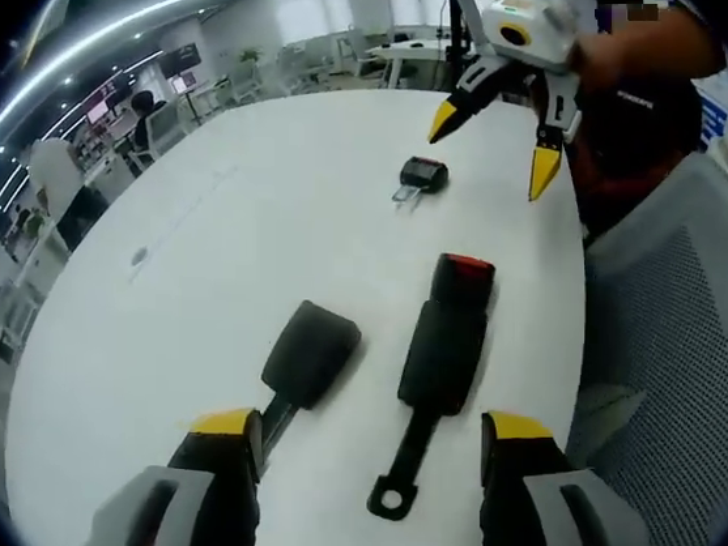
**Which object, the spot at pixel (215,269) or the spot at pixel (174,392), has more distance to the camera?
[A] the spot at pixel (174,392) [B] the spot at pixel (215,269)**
B

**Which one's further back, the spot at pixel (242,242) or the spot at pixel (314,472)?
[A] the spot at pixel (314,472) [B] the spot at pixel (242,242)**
B

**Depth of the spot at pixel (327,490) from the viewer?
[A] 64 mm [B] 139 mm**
B

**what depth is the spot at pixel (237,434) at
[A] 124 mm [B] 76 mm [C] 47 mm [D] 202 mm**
B

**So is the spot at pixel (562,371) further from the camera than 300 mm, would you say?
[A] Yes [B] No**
B

